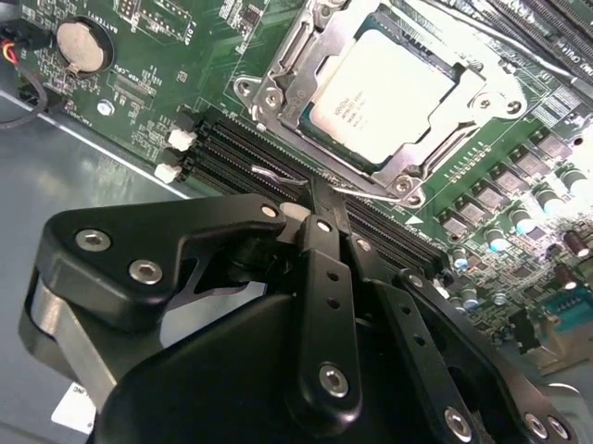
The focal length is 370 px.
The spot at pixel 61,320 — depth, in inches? Close to 2.8 in.
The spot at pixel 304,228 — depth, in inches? Close to 4.7 in.
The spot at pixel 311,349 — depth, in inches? Close to 2.7 in.
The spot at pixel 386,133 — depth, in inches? Close to 6.0 in.
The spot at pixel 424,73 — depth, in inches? Close to 5.3 in.
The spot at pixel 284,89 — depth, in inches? Close to 5.9 in.
